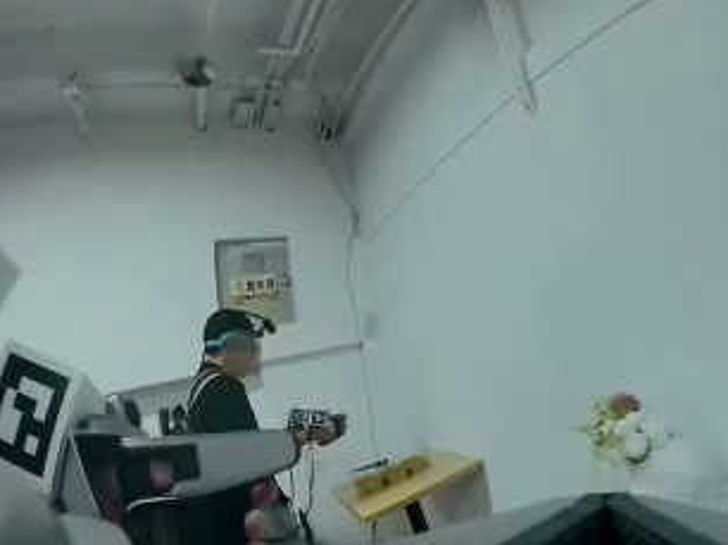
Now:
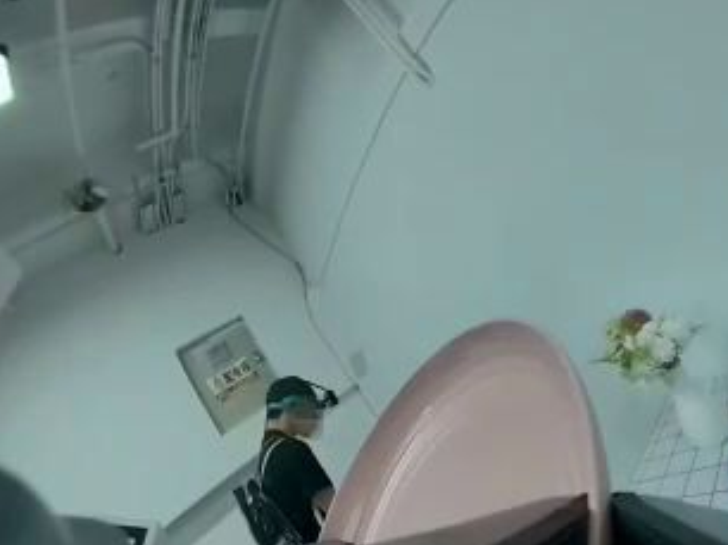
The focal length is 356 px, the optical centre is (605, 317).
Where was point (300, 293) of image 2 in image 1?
[347, 241]
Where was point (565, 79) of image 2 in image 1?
[648, 161]
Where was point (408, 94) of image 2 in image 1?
[510, 114]
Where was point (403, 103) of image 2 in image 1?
[502, 120]
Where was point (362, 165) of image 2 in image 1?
[447, 157]
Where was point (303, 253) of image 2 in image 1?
[364, 207]
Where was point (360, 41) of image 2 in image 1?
[487, 48]
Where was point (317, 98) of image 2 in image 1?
[432, 80]
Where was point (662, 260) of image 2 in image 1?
[674, 356]
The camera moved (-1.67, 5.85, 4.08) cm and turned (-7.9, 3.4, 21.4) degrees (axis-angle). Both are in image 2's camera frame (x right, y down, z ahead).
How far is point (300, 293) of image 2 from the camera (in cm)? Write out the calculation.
In image 1: (347, 241)
Lens distortion: too large to triangulate
Depth by eye ≈ 190.7 cm
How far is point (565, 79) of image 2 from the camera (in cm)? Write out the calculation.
In image 1: (648, 161)
Lens distortion: too large to triangulate
Depth by eye ≈ 80.7 cm
